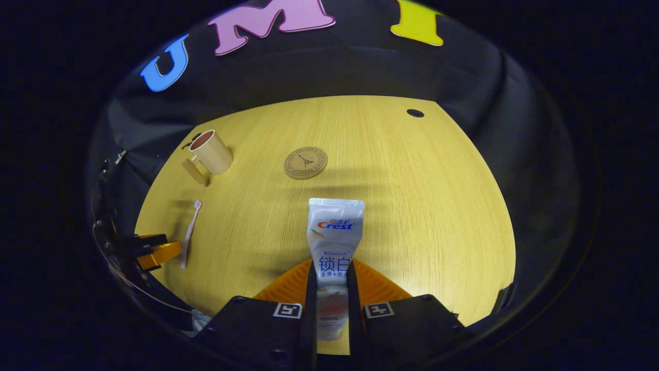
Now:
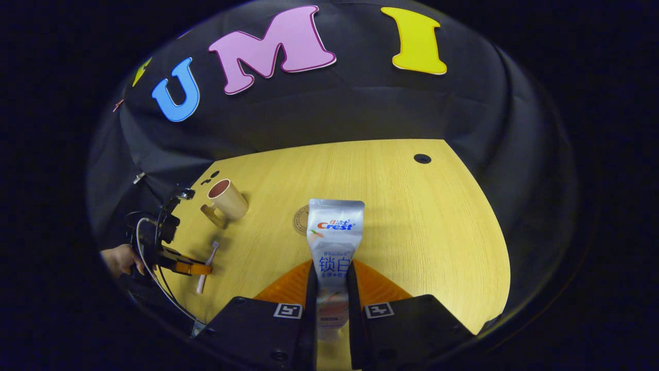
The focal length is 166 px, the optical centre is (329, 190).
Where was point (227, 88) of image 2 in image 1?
[218, 50]
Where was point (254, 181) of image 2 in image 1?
[238, 135]
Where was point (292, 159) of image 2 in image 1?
[280, 114]
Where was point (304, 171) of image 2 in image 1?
[293, 123]
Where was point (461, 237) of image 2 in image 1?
[461, 189]
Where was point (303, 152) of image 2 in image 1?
[291, 107]
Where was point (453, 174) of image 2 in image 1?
[447, 133]
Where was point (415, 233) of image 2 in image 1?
[415, 180]
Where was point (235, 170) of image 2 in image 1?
[218, 128]
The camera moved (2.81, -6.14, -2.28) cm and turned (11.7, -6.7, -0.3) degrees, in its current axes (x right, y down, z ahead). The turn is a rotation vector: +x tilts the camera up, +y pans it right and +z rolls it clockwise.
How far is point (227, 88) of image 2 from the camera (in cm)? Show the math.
Same point in image 1: (218, 50)
Lens distortion: too large to triangulate
Depth by eye: about 36.4 cm
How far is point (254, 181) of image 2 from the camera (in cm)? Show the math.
Same point in image 1: (238, 135)
Lens distortion: too large to triangulate
Depth by eye: about 52.6 cm
